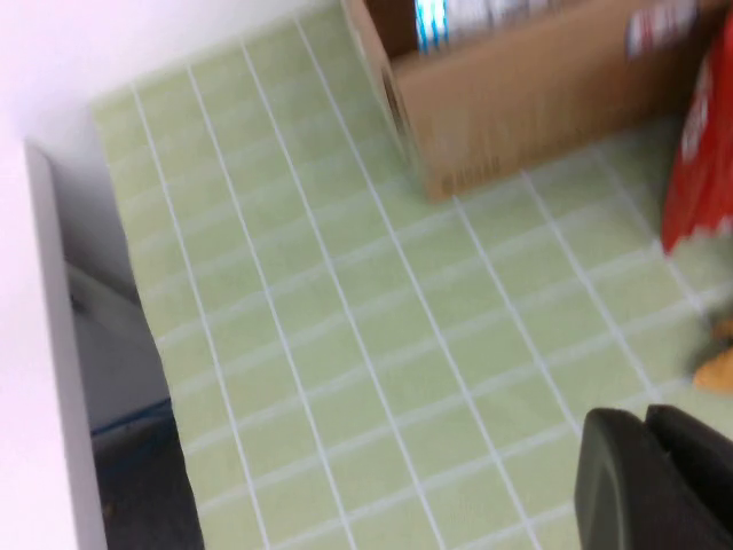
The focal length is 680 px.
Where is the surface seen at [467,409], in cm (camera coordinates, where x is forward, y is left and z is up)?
(42.1, -6.1, -8.1)

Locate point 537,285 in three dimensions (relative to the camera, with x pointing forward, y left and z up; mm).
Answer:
(443, -109, -5)

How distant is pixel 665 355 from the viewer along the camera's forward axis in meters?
0.407

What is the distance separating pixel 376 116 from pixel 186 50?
183 mm

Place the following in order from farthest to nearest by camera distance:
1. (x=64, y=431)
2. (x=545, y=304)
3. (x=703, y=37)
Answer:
(x=64, y=431) → (x=545, y=304) → (x=703, y=37)

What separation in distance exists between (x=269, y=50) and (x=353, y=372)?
11.68 inches

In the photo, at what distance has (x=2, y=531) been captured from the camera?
0.463 m

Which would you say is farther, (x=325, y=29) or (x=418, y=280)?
(x=325, y=29)

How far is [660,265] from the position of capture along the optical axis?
0.430 m

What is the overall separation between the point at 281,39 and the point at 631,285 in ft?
1.154

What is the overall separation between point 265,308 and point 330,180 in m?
0.110

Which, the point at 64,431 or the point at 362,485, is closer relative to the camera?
the point at 362,485

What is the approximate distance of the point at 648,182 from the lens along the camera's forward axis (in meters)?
0.454

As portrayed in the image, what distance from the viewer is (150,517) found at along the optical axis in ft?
4.589

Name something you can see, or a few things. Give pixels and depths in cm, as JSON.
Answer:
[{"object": "blue bag", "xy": [435, 21], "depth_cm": 38.9}]

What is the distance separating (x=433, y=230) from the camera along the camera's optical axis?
0.478 m

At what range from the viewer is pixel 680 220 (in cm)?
39.5

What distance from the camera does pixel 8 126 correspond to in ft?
1.959
